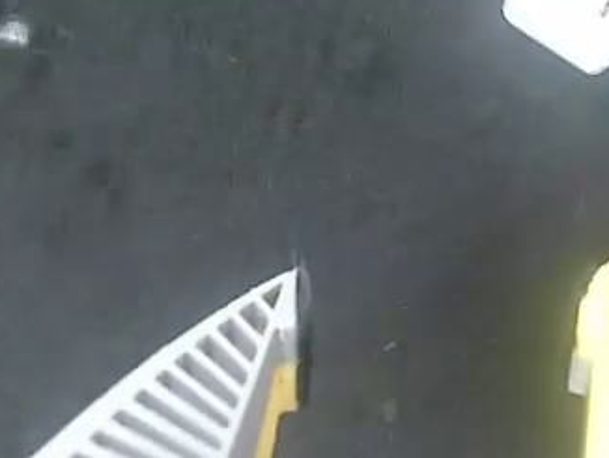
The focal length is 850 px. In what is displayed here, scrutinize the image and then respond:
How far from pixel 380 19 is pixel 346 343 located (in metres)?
0.073

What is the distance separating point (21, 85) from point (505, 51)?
0.108m

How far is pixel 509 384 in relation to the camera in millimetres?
183

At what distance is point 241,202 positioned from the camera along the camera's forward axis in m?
0.188

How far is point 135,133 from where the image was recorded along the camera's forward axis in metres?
0.190

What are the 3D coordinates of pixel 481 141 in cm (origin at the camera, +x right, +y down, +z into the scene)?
(4.0, -2.0, 18.8)

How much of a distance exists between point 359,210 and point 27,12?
86 millimetres

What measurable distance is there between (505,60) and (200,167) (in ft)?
0.239

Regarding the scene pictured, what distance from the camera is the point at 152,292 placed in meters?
0.186

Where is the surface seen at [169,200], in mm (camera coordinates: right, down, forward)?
(-29, -6, 188)

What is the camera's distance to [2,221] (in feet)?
0.619

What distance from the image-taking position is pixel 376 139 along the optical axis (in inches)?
7.42

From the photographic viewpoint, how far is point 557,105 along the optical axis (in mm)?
189

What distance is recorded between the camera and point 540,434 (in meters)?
0.182

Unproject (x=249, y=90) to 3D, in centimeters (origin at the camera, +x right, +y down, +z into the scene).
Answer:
(-1.2, -3.1, 19.0)

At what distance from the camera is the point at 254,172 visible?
0.618ft

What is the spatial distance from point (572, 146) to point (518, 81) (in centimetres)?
1.9

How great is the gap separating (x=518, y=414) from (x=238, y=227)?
0.073 m
